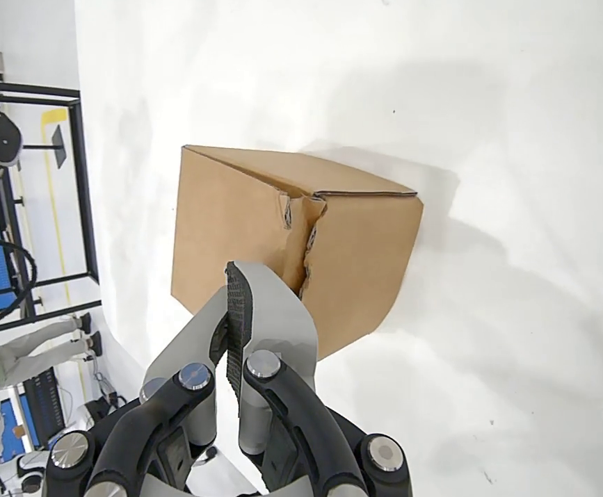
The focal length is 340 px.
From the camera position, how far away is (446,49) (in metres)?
0.162

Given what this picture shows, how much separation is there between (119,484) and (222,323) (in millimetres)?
58

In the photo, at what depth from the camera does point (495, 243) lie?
15.9 cm

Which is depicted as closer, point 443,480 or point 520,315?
point 520,315

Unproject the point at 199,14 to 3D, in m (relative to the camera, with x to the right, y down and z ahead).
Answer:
(-0.077, -0.176, 0.251)

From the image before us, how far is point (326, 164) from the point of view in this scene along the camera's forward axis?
0.185 meters

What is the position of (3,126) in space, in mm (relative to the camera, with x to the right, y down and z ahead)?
(-239, -100, 239)

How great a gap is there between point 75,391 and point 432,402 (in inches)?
130.49

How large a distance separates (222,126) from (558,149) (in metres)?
0.208

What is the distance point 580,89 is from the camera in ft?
0.444

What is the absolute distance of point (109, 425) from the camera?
2.76 inches

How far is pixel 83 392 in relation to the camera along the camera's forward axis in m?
2.521

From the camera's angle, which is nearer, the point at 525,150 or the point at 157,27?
the point at 525,150

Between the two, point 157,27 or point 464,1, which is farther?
point 157,27

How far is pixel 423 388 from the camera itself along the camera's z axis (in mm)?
190

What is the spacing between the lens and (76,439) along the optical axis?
2.51 inches

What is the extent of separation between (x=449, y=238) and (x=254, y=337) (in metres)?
0.119

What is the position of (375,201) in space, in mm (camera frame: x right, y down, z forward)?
(28, -19, 145)

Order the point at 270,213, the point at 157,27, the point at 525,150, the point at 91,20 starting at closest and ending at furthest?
the point at 270,213
the point at 525,150
the point at 157,27
the point at 91,20

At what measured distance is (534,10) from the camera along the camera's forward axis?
0.140m

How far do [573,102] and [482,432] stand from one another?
0.492ft

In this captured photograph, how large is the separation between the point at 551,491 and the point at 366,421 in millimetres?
98

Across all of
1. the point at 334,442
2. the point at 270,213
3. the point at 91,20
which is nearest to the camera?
the point at 334,442
